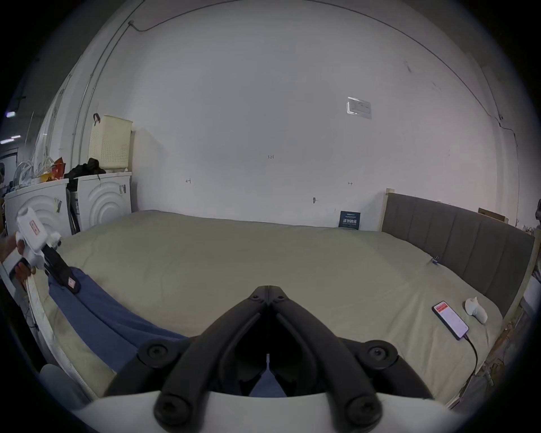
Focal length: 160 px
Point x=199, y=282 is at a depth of forty-one centimetres.
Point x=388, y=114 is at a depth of ninety-three centimetres.
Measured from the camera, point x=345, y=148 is one hundred three centimetres away.
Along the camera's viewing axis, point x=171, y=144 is one hundred seven centimetres out.
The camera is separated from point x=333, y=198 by one hundred twelve centimetres.
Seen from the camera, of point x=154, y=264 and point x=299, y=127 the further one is point x=299, y=127.
